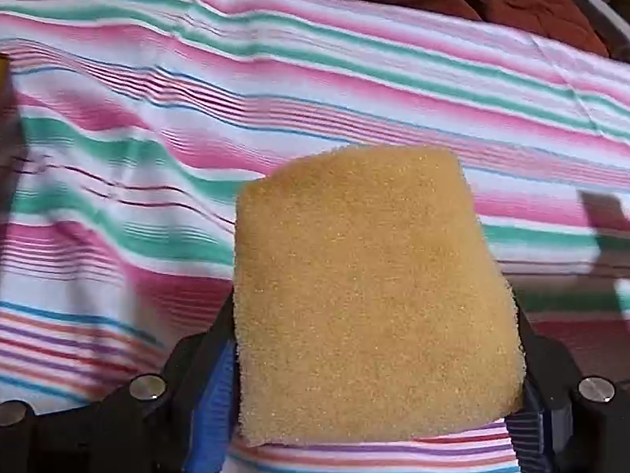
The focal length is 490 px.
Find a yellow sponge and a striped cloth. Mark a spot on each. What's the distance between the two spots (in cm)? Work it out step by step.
Yellow sponge: at (374, 302), depth ≈ 9.0 cm
Striped cloth: at (162, 91), depth ≈ 25.6 cm
Offset in the image plane ≈ 13.5 cm
Depth offset = 25.6 − 9.0 = 16.6 cm
Straight-line distance = √(offset in the image plane² + depth offset²) = √(13.5² + 16.6²) = 21.4 cm
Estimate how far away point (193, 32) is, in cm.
31.4
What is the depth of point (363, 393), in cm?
7.8
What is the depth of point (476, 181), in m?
0.288
